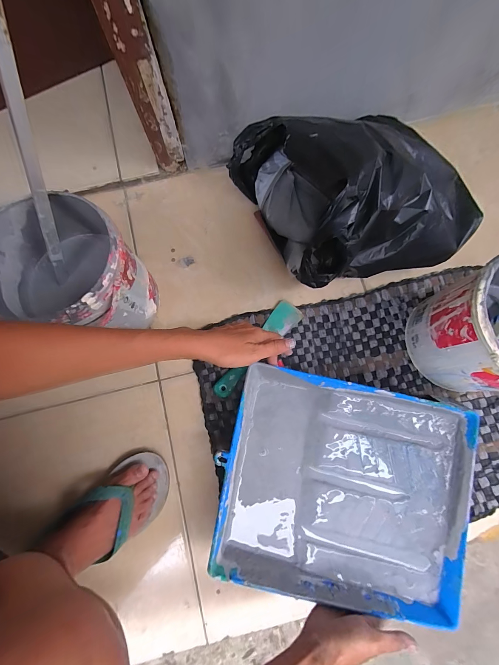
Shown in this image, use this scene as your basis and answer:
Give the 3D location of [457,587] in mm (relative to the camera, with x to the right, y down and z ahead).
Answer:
(281, 344, 397)

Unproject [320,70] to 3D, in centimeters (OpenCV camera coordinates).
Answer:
(13.1, -48.5, 54.4)

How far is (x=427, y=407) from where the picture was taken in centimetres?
44.5

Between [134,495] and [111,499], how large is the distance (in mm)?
32

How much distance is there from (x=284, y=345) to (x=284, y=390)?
0.457ft

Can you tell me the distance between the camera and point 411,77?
580 mm

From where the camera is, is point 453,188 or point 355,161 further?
point 453,188

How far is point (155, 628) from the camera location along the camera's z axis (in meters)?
0.442

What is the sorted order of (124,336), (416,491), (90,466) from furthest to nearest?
(90,466) > (416,491) > (124,336)

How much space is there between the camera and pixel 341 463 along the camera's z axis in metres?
0.450

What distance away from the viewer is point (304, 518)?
442 mm

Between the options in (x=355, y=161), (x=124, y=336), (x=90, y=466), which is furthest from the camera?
(x=90, y=466)

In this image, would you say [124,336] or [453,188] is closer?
[124,336]

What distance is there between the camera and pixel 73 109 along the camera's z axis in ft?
2.080

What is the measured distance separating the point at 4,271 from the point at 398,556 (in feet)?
2.268

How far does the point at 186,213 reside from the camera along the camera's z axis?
1.869ft

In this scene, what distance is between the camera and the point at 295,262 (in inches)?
18.96

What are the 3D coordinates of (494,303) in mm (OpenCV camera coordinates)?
(393, -46, 470)

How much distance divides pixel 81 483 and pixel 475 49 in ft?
3.401

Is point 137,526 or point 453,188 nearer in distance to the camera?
point 137,526

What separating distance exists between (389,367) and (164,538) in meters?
0.463

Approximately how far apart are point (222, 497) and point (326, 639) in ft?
0.628

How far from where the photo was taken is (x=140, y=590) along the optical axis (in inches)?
17.72
